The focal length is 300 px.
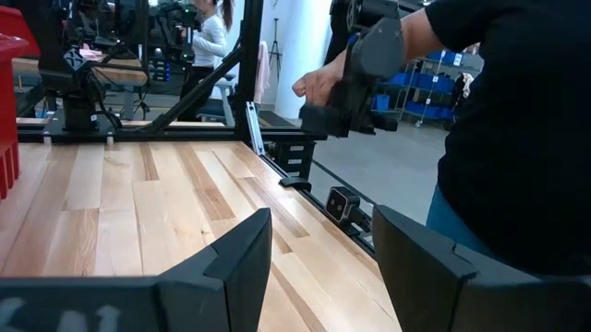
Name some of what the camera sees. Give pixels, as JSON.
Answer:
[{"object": "black shirt", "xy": [517, 138]}]

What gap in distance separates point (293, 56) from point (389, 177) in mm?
2155

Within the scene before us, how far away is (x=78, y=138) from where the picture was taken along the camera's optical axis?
0.619 m

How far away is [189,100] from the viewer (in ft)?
2.449

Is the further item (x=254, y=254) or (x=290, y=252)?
(x=290, y=252)

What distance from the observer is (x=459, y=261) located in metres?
0.065

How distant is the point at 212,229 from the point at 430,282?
1.256 ft

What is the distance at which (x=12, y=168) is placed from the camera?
440 mm

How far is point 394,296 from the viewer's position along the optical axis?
0.289ft

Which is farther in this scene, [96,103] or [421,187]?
[421,187]

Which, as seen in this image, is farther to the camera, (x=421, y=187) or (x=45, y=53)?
(x=421, y=187)

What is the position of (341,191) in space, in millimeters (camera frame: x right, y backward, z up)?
(68, -472, -35)

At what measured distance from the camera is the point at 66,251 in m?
0.332

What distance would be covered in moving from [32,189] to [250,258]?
0.530 metres

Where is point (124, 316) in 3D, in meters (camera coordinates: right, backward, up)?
(-0.021, -0.035, -0.017)

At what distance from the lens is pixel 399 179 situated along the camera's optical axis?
3.289 m

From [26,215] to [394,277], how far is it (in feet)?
1.569

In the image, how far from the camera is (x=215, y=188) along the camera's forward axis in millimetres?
534
